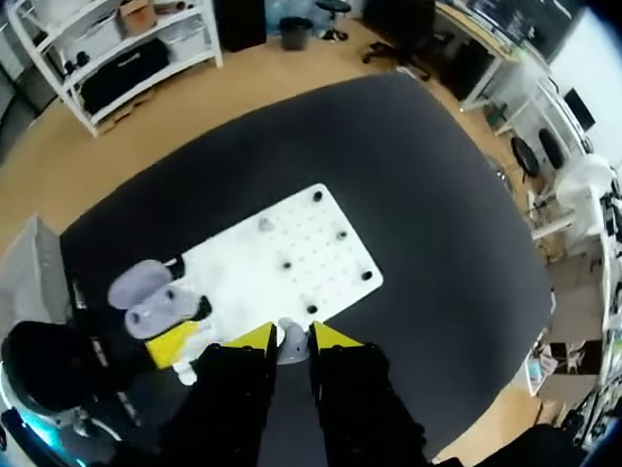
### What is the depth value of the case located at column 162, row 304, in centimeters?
Roughly 12.3 centimeters.

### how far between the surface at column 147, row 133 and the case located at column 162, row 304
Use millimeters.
Looks like 1639 millimeters.

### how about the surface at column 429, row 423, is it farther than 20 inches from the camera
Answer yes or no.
no

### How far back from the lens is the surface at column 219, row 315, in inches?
Depth: 10.4 inches.

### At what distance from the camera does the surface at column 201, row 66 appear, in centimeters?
It's 145.3 centimeters away.

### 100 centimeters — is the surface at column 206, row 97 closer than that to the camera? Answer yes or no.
no

